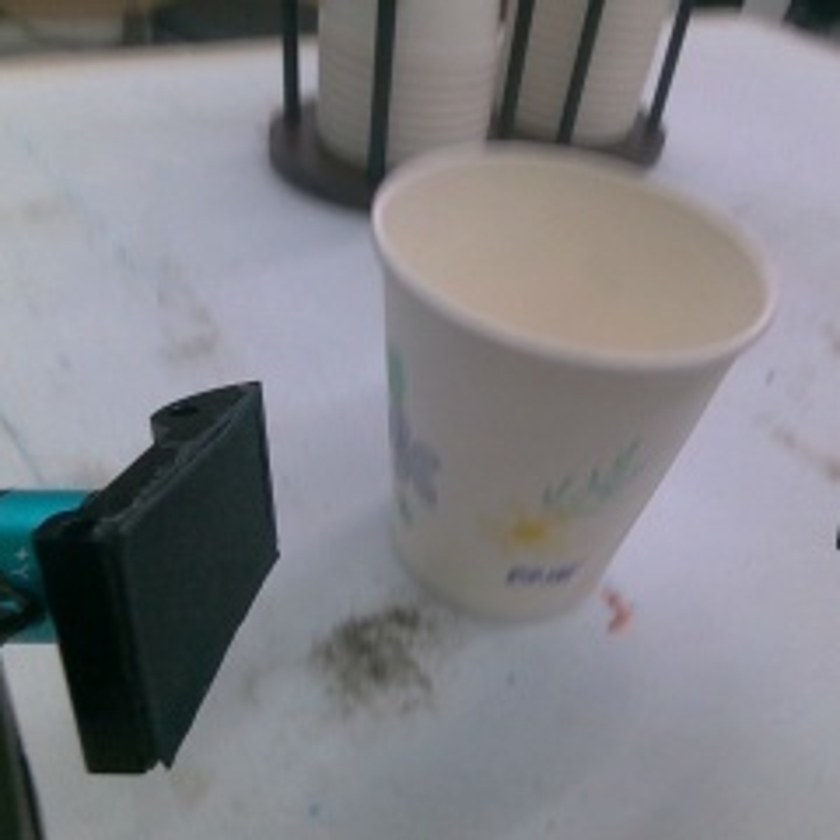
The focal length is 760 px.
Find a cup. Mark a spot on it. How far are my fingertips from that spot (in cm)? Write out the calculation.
Where the fingertips would meet: pixel (555, 469), depth ≈ 11.4 cm
Cup: pixel (579, 292), depth ≈ 16.9 cm
Ahead = object depth − fingertip depth = 16.9 − 11.4 = 5.5 cm
Right of the fingertips ≈ 1.0 cm
Down from the fingertips ≈ -3.6 cm
Straight-line distance = √(ahead² + right² + down²) = √(5.5² + 1.0² + (-3.6)²) = 6.6 cm
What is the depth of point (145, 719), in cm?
6.9
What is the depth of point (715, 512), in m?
0.206
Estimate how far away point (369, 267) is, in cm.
27.0
